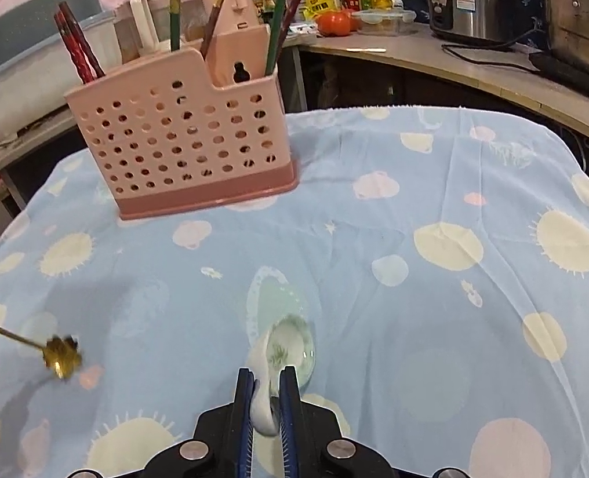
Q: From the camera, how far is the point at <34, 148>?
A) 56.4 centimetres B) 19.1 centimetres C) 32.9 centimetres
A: A) 56.4 centimetres
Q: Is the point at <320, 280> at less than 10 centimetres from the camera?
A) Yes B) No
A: B) No
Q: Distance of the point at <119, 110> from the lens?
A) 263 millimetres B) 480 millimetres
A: A) 263 millimetres
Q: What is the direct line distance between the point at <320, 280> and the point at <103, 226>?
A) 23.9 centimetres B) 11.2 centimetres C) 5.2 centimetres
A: A) 23.9 centimetres
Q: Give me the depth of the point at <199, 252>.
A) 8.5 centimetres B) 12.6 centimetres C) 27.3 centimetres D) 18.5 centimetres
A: C) 27.3 centimetres
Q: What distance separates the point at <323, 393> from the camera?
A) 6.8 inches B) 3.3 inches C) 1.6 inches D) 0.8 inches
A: A) 6.8 inches
